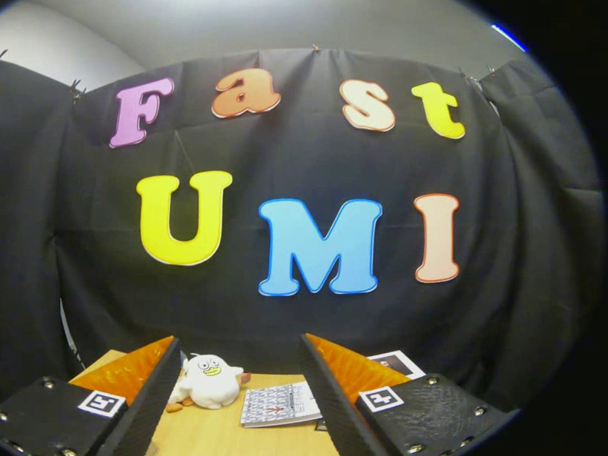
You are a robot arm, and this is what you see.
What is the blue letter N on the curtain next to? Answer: It's an M, between the U and the I.
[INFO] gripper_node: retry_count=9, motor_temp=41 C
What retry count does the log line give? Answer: 9 retries
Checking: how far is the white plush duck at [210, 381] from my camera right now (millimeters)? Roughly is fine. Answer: Somewhere near 525 millimetres.
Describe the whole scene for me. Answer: A black curtain hangs at the back with big colourful letters on it reading "Fast UMI". In front of it is a light wooden table with a white plush toy and some printed papers on it. The two orange and black fingers of a gripper reach in from the bottom of the view.
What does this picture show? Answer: It shows a gripper's view of a tabletop with a plush toy and printed papers, in front of a dark curtain decorated with colourful letters.
